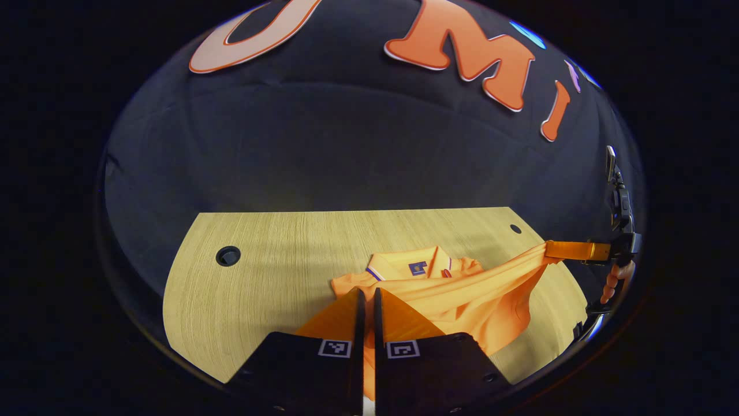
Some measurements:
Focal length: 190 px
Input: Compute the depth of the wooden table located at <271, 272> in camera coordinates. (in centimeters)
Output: Approx. 26.9 cm.
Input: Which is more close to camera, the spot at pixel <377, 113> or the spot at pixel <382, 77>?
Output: The spot at pixel <382, 77>.
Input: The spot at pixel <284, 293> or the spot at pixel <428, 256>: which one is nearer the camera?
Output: The spot at pixel <284, 293>.
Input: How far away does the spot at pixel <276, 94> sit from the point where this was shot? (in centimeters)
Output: Approx. 21.1 cm.
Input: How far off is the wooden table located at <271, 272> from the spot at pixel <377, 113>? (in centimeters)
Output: Approx. 36.1 cm.
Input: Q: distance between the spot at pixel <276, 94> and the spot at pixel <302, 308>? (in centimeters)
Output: Approx. 38.3 cm.
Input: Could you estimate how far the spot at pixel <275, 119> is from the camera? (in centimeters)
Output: Approx. 24.5 cm.
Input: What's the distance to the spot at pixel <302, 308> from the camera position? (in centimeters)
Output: Approx. 22.9 cm.
